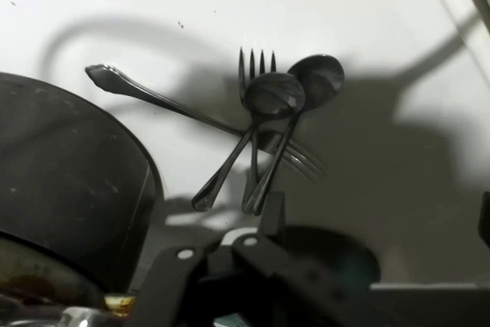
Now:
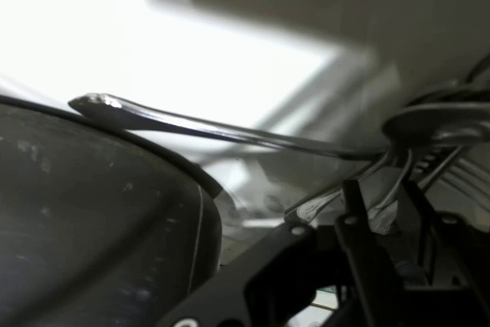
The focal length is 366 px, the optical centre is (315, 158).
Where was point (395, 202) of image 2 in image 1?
[269, 181]
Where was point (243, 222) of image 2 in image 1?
[167, 218]
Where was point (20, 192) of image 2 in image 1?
[63, 119]
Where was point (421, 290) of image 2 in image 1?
on the gripper
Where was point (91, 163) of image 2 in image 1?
[96, 120]
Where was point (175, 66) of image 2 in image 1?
[155, 72]
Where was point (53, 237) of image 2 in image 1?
[76, 143]
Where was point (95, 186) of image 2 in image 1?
[98, 130]
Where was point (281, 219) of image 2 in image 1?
[196, 213]
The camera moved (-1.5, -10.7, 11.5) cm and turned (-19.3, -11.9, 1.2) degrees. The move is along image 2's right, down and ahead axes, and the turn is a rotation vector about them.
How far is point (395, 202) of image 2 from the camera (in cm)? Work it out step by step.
Match in image 1: (269, 181)
Lens distortion: small
Corrected for the turn = (269, 181) rotated by (19.3, 11.9, -1.2) degrees = (345, 55)
Disparity in y = 55 − 202 = -147 px
Pixels from centre = 55 − 158 = -103 px
Depth = (focal length × move down − pixels from centre × move ahead) / disparity = (366 × (-10.7) − (-103) × 11.5) / (-147) = (-3916.2 − (-1184.5)) / (-147) = -2731.7 / (-147) = 18.6 cm
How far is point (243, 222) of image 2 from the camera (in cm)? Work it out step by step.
Match in image 1: (167, 218)
Lens distortion: small
Corrected for the turn = (167, 218) rotated by (19.3, 11.9, -1.2) degrees = (250, 95)
Disparity in y = 95 − 222 = -127 px
Pixels from centre = 95 − 158 = -63 px
Depth = (focal length × move down − pixels from centre × move ahead) / disparity = (366 × (-10.7) − (-63) × 11.5) / (-127) = (-3916.2 − (-724.5)) / (-127) = -3191.7 / (-127) = 25.1 cm
